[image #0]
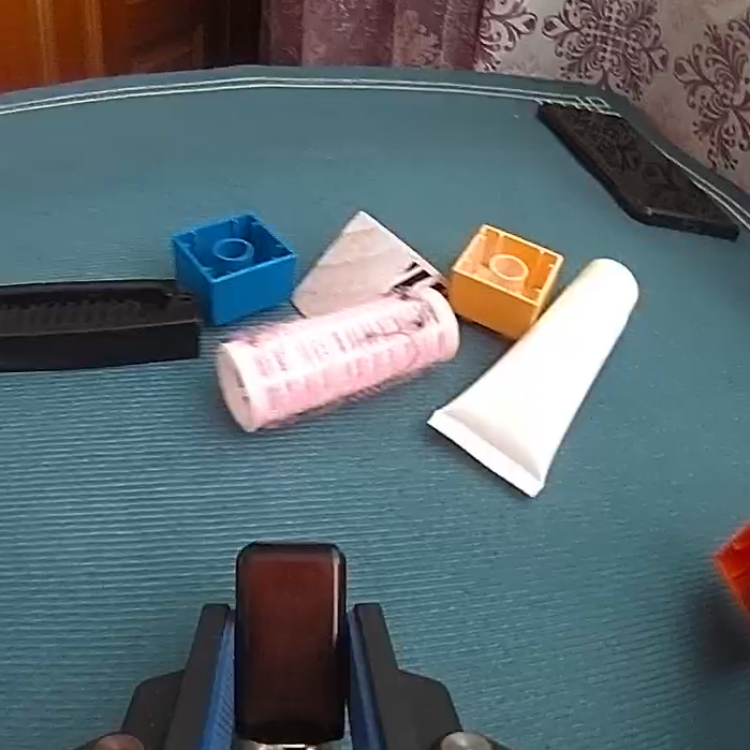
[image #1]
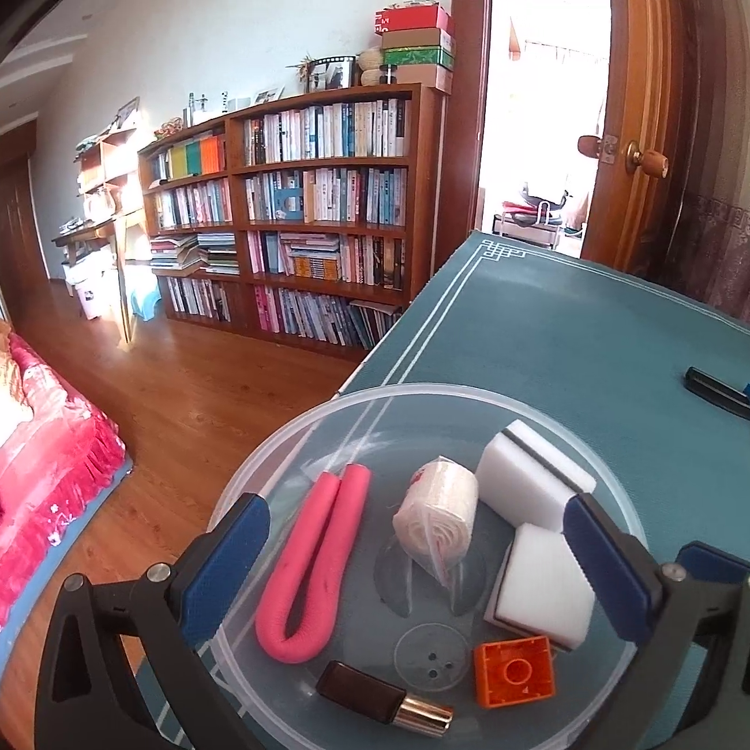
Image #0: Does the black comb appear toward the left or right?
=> Left.
